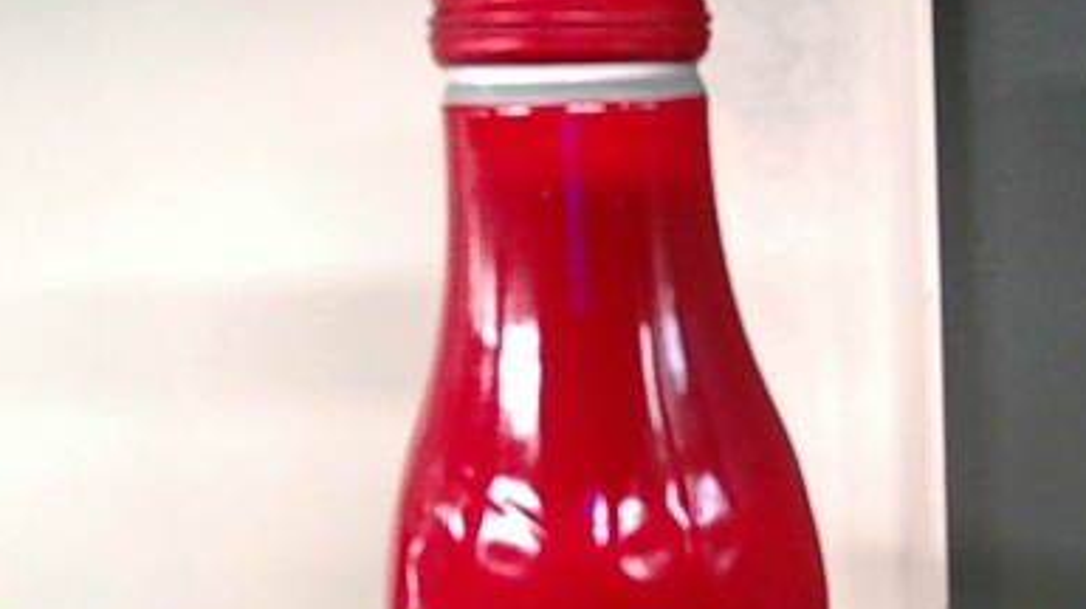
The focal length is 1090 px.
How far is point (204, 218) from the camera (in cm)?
28.1
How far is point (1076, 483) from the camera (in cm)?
24.6
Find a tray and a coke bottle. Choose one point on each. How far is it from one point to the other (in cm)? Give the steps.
Tray: pixel (111, 260), depth ≈ 29.0 cm
Coke bottle: pixel (607, 542), depth ≈ 9.8 cm
Offset across the image ≈ 15.5 cm
Depth offset = 29.0 - 9.8 = 19.2 cm
Total distance = √(offset across the image² + depth offset²) = √(15.5² + 19.2²) = 24.7 cm
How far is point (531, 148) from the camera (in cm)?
9.5
